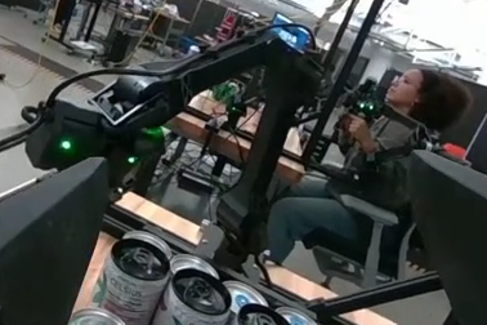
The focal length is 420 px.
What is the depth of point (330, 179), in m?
2.010
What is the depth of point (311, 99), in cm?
62.5
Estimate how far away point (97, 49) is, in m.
6.130
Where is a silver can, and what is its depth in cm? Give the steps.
Location: (132, 283)
Opposite edges: (101, 270), (159, 295)
Span in the image = sqrt((159 - 101)**2 + (295 - 270)**2) = 63 px
True span ~ 5.3 cm
Depth = focal length * true span / span in the image = 420 * 5.3 / 63 = 35.3 cm
